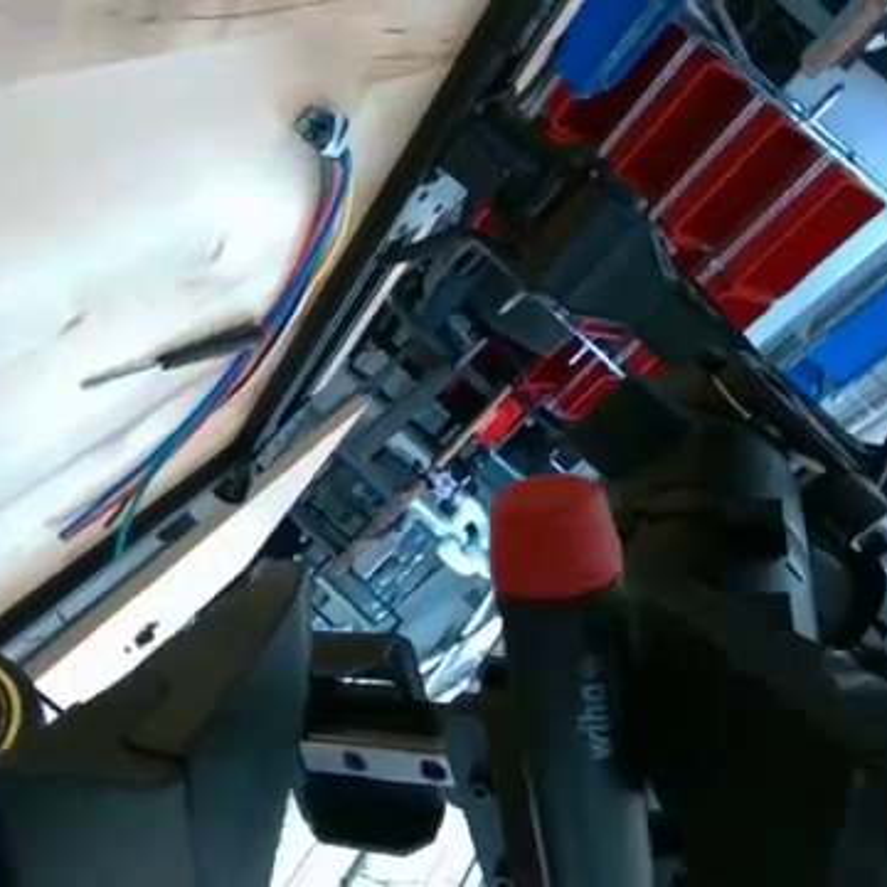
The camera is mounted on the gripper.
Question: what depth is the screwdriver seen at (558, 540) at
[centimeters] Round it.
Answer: About 8 cm

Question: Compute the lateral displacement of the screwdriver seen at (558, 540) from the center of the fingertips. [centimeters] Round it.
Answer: 1 cm right

